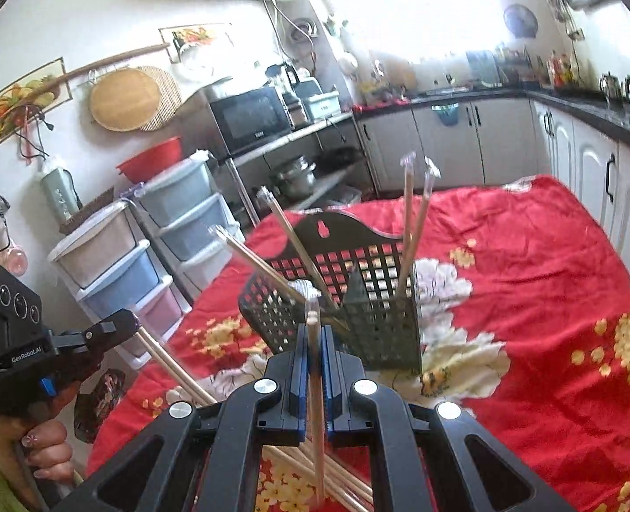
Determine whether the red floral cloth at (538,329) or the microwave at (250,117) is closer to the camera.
red floral cloth
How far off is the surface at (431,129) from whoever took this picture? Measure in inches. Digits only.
61.2
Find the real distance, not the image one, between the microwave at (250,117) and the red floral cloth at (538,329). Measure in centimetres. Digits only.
123.6
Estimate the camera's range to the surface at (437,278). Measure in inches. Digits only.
13.7
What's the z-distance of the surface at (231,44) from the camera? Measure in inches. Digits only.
52.4
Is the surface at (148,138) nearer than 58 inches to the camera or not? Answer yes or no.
yes
